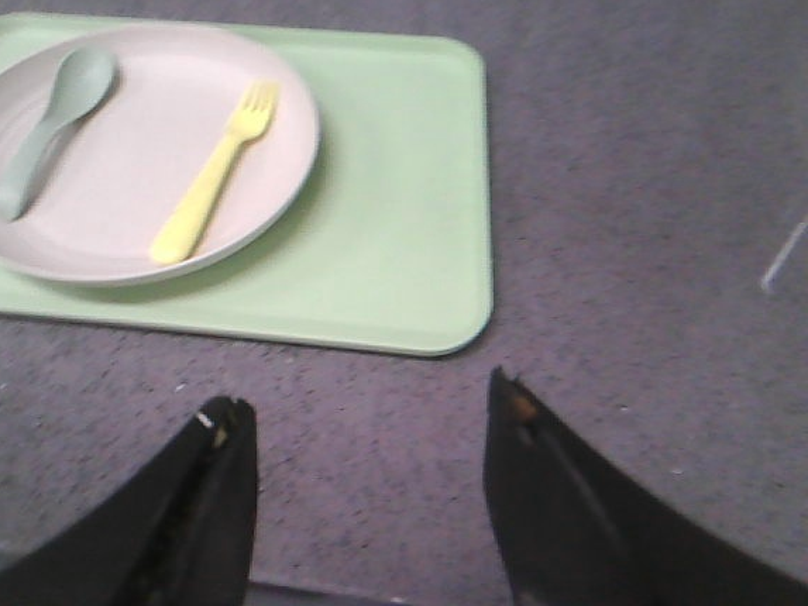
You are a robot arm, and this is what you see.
With depth held fixed, what translation aligns the gripper with the small grey-green spoon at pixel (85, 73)?
[A] right: 18.7cm / up: 1.7cm [B] left: 18.7cm / up: 1.7cm
B
lateral offset of the light-green tray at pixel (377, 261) from the gripper fingers?
Right: 0.9cm
State the distance between the gripper fingertips and the small pale-yellow plastic fork.
[A] 62.1cm [B] 14.3cm [C] 29.8cm
C
